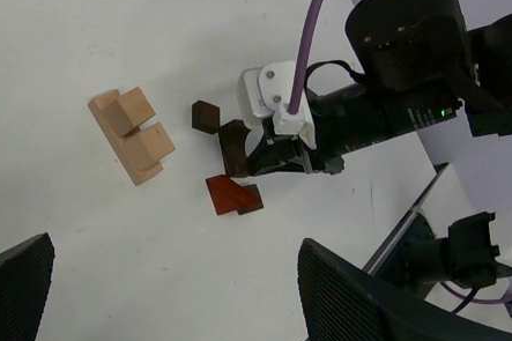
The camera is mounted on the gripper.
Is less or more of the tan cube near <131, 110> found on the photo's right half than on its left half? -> less
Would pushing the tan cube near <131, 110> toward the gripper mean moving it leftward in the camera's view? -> no
